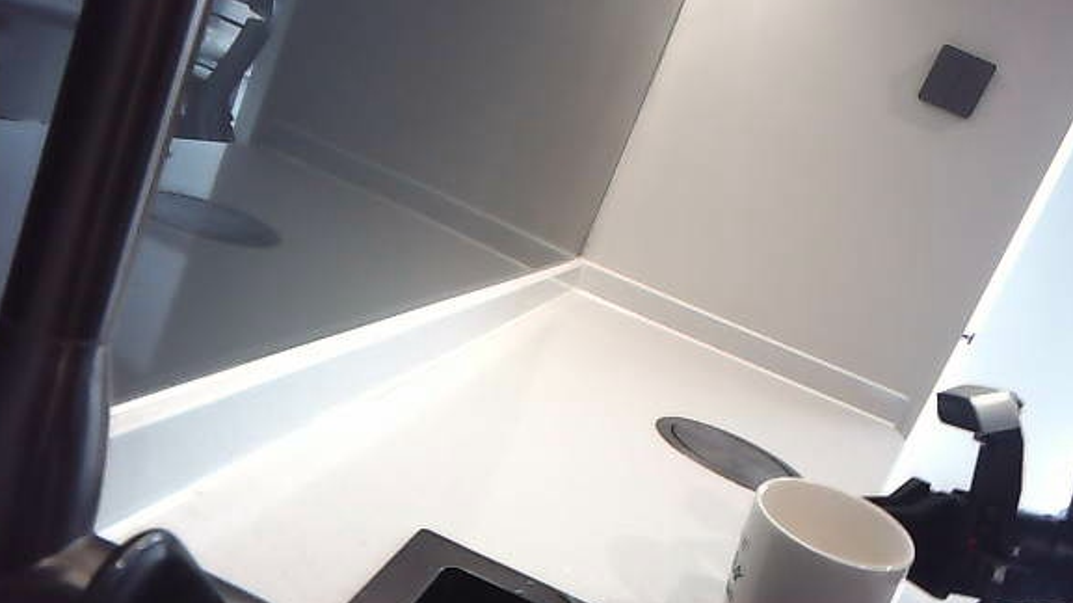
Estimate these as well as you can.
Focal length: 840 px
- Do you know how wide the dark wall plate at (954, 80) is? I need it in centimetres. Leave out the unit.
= 8.1
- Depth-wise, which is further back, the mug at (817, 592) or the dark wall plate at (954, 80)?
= dark wall plate
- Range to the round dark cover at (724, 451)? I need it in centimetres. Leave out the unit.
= 83.8
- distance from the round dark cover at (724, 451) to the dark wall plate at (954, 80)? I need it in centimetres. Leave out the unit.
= 72.8
